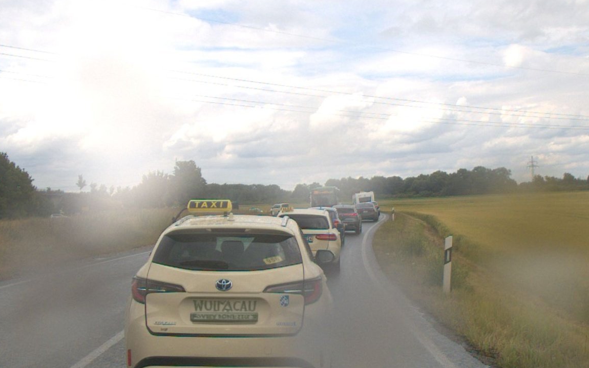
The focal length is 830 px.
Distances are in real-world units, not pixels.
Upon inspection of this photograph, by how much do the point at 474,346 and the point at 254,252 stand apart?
2876 mm

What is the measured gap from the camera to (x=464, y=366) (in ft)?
26.8

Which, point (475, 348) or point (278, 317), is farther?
point (475, 348)

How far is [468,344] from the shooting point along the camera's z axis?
9491 mm

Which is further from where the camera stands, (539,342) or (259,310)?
(539,342)

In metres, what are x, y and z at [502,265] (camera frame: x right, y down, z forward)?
(7.07, 2.67, 28.18)

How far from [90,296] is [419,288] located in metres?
5.78

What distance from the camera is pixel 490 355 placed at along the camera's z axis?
8676mm

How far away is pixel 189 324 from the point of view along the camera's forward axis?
6112 millimetres

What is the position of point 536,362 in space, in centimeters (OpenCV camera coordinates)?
(227, 159, 775)

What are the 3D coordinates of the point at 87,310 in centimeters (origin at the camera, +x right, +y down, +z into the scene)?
(-308, 180, 1222)

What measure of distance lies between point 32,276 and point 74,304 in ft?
20.6

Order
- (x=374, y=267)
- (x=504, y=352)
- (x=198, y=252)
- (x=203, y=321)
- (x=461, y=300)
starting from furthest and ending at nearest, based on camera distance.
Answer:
(x=374, y=267)
(x=461, y=300)
(x=504, y=352)
(x=198, y=252)
(x=203, y=321)

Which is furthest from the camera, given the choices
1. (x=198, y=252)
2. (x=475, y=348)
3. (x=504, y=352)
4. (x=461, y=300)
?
(x=461, y=300)

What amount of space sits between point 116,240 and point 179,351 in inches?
1177

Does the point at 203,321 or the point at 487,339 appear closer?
the point at 203,321

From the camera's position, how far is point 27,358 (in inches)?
328

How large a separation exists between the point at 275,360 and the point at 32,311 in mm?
6800

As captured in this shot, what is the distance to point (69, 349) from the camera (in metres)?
8.84

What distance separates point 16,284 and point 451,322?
9.24 meters

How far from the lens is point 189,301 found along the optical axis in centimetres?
611

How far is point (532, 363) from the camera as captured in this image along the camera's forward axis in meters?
7.74

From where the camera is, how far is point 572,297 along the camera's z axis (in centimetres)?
1924
